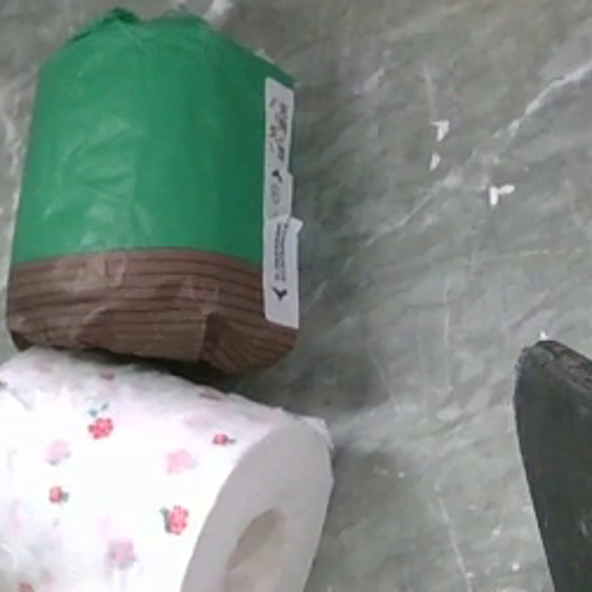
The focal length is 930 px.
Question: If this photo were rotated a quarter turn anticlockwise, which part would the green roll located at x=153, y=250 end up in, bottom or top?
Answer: bottom

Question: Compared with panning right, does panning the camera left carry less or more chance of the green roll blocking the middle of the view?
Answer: more

